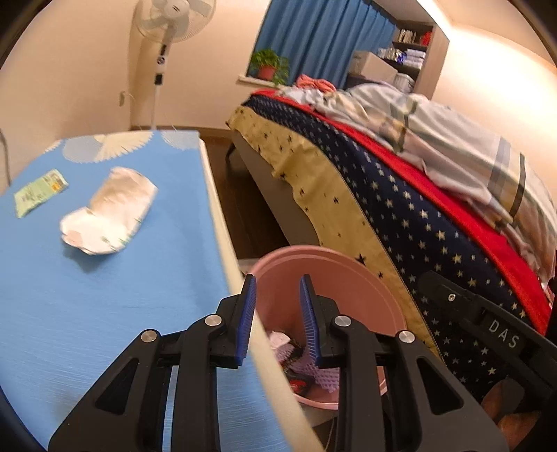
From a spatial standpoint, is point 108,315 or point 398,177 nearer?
point 108,315

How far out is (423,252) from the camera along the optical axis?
254mm

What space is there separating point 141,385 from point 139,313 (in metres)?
0.140

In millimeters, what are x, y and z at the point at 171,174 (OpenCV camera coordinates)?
(-183, -91, 326)

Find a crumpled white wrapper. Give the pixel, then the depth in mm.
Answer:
(111, 210), 216 mm

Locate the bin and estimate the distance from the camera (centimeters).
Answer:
[330, 264], 35.5 centimeters

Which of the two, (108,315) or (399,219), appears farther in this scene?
(399,219)

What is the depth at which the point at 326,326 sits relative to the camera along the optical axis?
76 mm

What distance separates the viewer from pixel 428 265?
0.248 meters

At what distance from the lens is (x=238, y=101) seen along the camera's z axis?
1.364 m

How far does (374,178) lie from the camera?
32.1cm

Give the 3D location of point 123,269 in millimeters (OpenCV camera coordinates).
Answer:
(-159, 44, 175)

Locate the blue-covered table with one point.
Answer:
[87, 313]

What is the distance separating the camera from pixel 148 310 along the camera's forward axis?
0.508 feet

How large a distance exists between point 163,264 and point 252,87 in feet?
5.117

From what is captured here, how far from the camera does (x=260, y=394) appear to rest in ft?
0.420

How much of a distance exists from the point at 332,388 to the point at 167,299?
32.1 centimetres

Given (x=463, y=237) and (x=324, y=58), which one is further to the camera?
(x=324, y=58)

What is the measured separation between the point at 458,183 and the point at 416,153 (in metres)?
0.116

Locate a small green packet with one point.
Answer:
[40, 191]

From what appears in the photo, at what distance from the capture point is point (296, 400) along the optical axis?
0.131m
